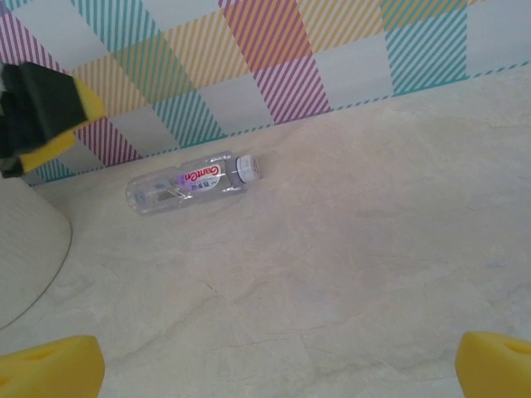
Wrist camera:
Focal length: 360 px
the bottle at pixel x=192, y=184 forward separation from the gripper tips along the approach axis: 0.343 m.
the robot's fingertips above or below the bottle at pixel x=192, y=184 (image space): Below.
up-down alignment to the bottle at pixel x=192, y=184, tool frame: Down 0.083 m.
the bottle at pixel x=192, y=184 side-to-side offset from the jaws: Left 0.102 m.
